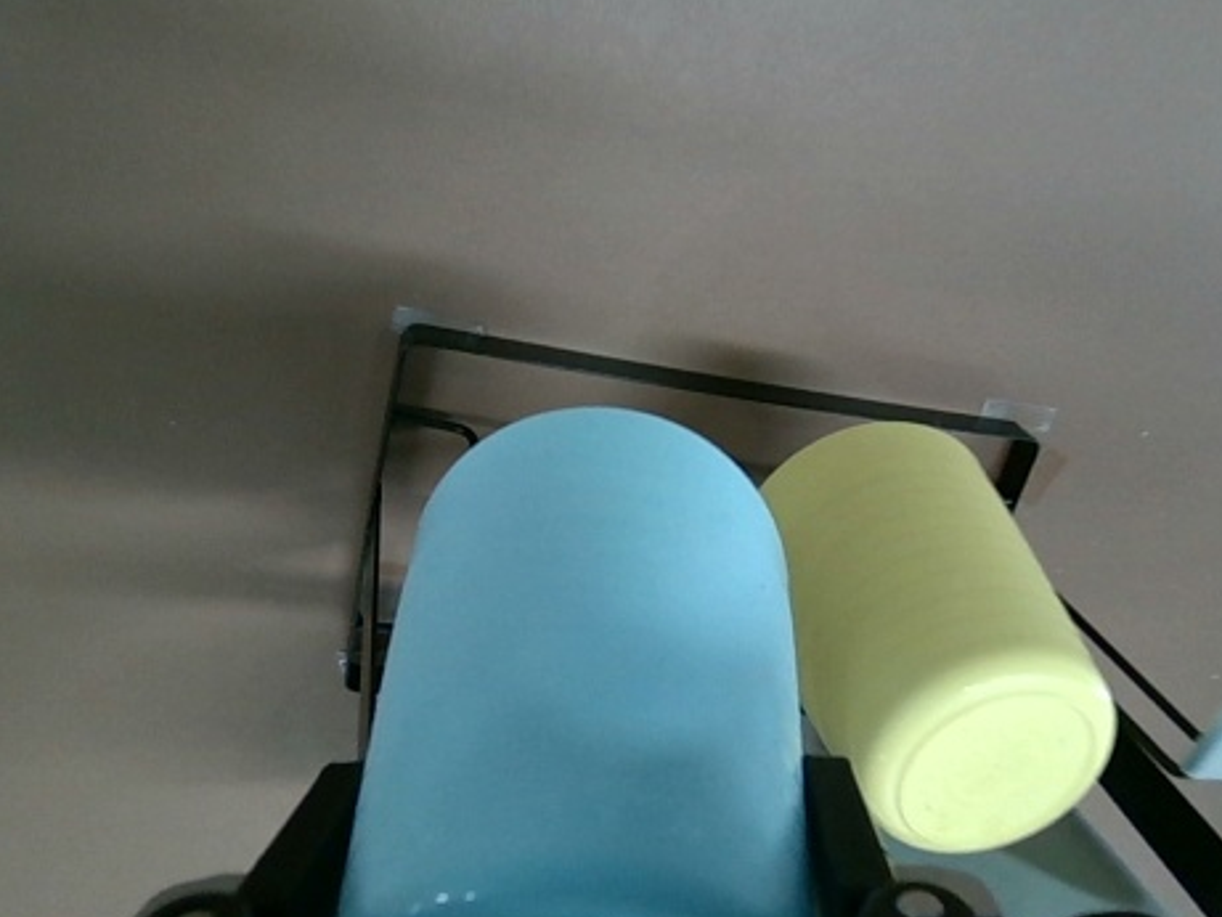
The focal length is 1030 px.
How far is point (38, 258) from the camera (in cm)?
28.2
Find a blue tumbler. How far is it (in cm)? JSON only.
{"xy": [576, 722], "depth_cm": 11.7}
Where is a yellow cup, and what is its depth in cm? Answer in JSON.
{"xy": [939, 629], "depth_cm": 22.5}
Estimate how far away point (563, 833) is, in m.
0.106
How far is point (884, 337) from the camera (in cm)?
36.0
